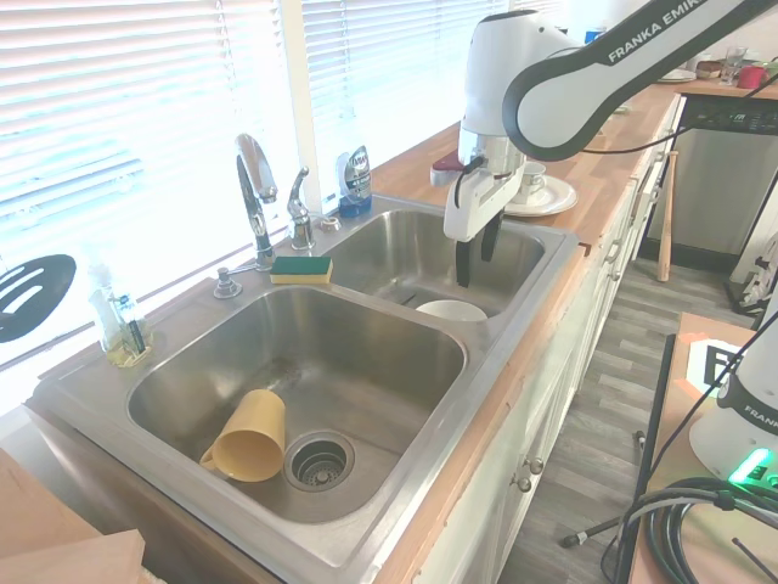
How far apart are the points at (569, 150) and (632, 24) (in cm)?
11.8
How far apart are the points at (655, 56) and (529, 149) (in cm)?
13.5
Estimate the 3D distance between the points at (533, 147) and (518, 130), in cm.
2.4
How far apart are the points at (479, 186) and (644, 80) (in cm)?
21.3
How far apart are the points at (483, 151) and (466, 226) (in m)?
0.10
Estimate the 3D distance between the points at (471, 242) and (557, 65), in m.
0.26
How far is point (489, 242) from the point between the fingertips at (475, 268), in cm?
4.9
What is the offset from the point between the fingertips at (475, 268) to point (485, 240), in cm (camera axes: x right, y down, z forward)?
1.8, -4.5, 1.3
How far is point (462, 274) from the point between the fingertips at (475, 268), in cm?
5.1
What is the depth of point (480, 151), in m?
0.61
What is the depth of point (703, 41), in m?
0.42
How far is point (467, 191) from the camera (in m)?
0.60
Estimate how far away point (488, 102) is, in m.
0.58
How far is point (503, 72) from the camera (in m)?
0.56
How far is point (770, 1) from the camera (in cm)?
39.7
